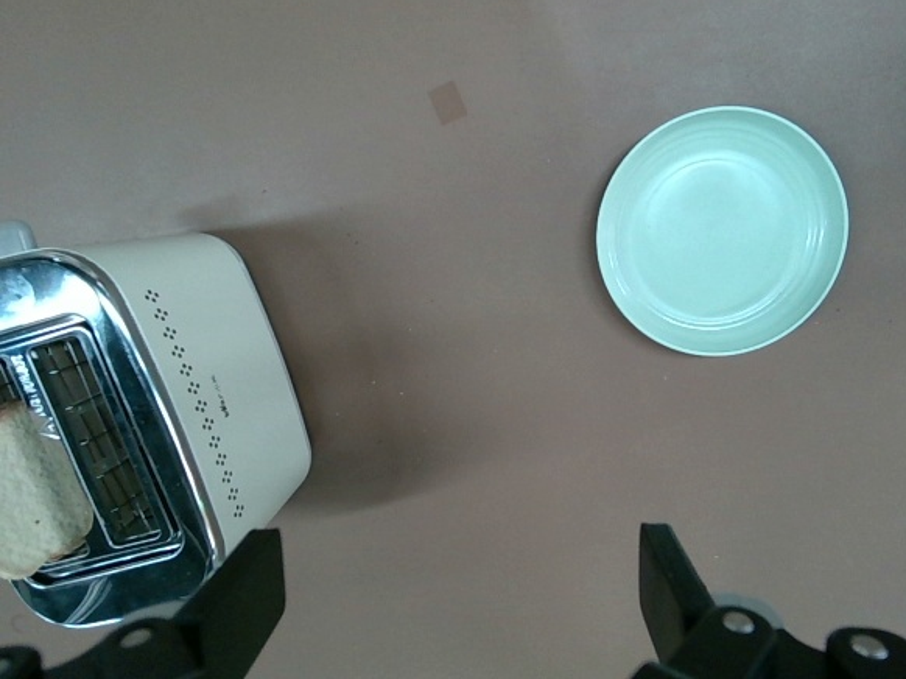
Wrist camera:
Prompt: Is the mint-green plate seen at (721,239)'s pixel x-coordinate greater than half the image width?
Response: yes

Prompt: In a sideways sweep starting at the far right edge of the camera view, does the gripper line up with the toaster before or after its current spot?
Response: after

